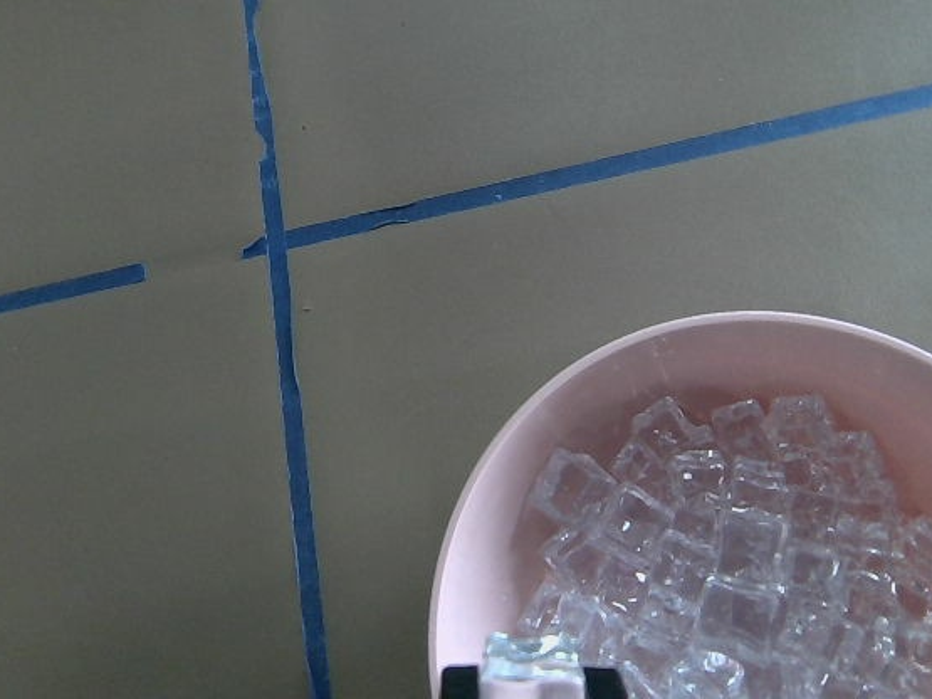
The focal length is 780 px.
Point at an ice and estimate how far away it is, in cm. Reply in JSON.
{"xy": [570, 489], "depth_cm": 29.8}
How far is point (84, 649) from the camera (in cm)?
36.4
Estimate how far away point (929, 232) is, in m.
0.336
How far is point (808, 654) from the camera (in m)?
0.270
